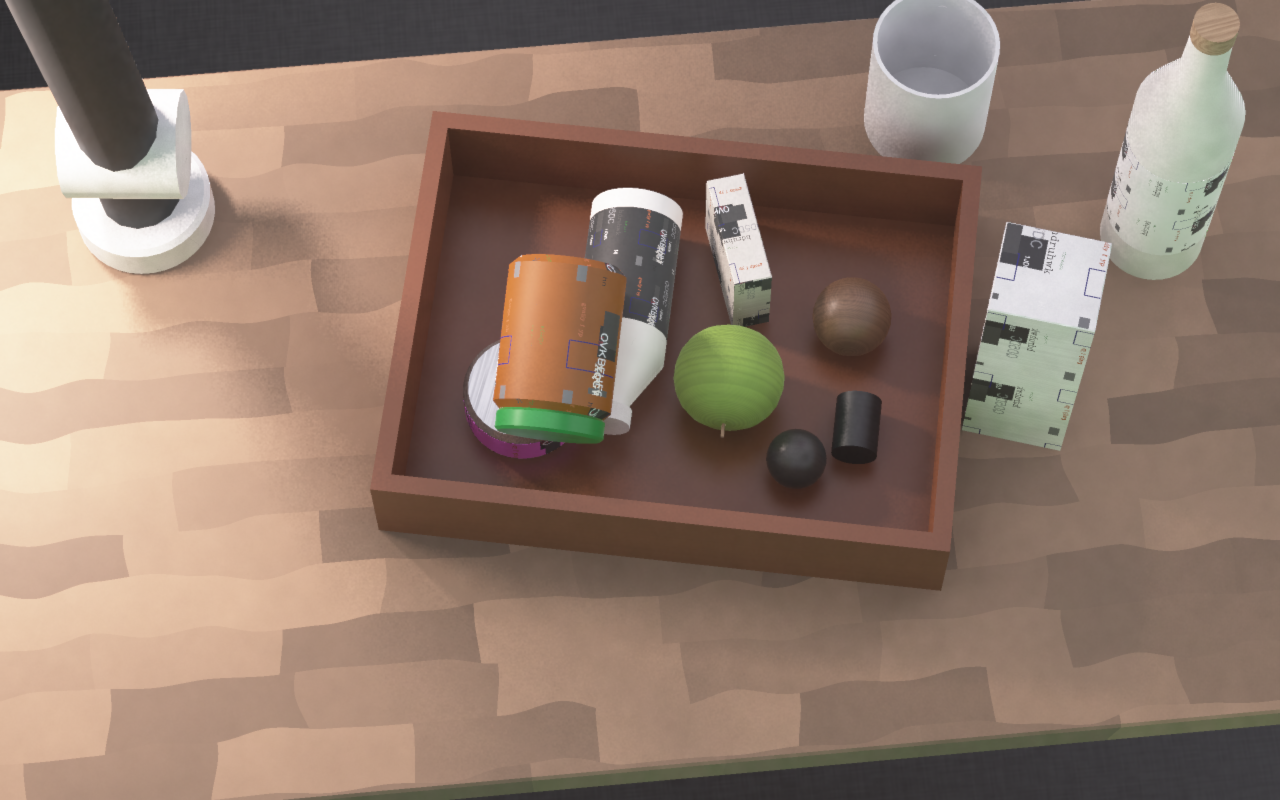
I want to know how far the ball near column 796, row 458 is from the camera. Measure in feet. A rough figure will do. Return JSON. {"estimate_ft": 7}
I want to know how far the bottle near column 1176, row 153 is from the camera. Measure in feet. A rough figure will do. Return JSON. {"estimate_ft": 7}
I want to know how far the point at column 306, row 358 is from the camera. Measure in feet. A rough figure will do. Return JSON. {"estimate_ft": 8}
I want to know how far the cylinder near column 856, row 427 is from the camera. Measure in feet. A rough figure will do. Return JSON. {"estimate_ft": 7}
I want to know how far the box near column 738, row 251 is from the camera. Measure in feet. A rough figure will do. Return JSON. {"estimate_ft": 7}
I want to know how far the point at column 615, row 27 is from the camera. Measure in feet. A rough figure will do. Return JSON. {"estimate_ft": 11}
